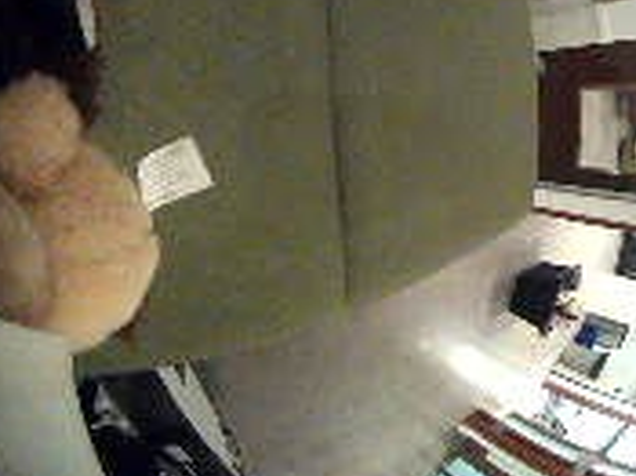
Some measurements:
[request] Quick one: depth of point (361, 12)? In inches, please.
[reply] 9.8 in or so.
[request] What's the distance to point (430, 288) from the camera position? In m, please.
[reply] It's about 1.188 m away.
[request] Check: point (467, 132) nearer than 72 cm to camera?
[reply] yes
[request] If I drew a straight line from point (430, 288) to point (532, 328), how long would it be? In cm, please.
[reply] That's roughly 181.9 cm.
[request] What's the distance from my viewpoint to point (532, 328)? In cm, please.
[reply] That's 208.8 cm.
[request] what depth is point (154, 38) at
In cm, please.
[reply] Approximately 19.0 cm.
